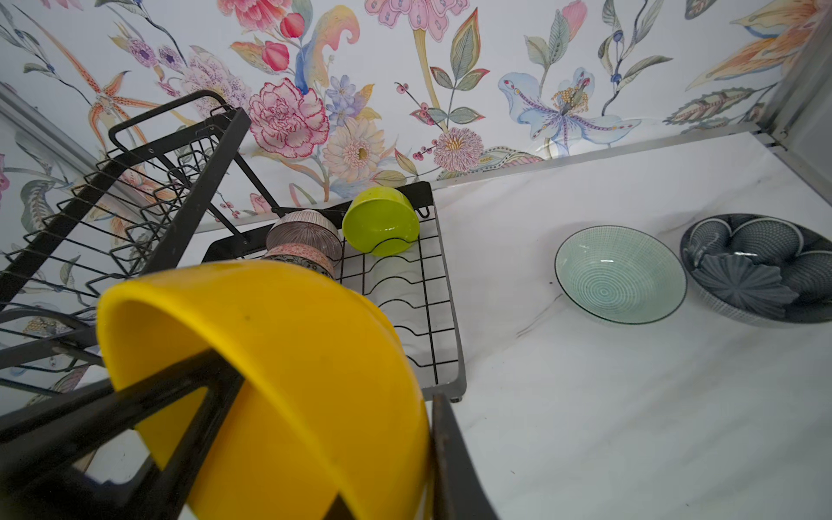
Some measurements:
the lime green bowl @ (379,224) side-to-side offset (cm): left by 3.5
axial distance tip to the lime green bowl @ (379,224) (cm): 36.1
